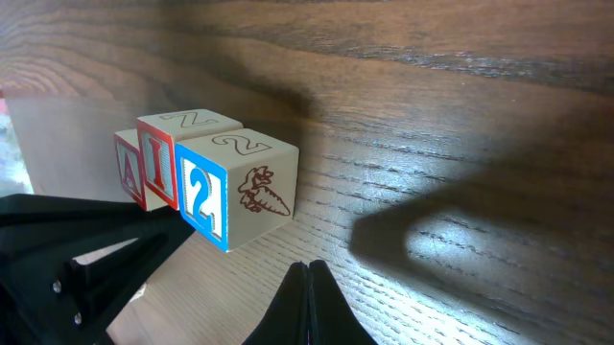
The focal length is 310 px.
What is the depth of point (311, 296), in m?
0.073
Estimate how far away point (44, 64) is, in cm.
32.5
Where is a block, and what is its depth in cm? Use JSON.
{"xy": [235, 166], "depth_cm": 8.8}
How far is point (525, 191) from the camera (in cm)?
6.5
